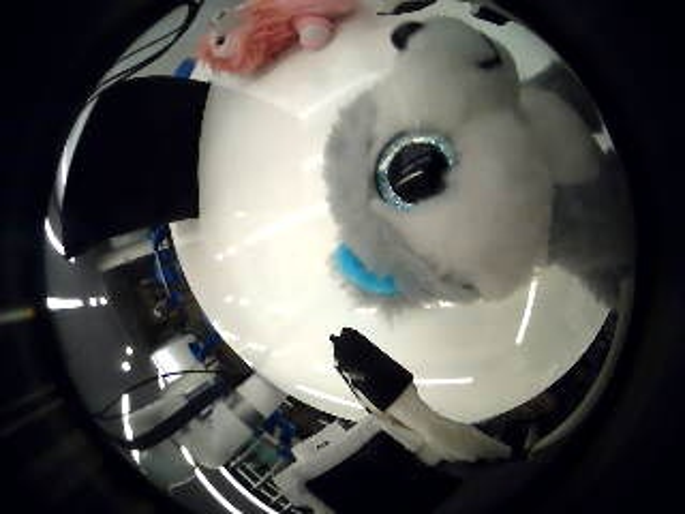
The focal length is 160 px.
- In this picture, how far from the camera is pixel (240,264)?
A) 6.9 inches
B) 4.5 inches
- A) 6.9 inches
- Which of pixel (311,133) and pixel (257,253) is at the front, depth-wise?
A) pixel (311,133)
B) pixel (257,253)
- A) pixel (311,133)
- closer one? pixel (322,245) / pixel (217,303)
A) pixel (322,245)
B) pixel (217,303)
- A) pixel (322,245)
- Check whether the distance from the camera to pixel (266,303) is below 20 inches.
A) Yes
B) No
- A) Yes
